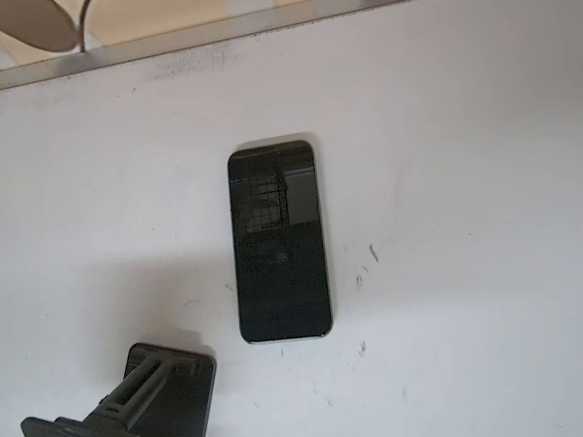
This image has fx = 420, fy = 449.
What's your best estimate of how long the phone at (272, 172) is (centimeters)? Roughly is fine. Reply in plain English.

The span of the phone at (272, 172) along its longest direction is 15 cm.

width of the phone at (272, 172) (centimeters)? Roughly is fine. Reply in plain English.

Measured across, the phone at (272, 172) comes to 7 cm.

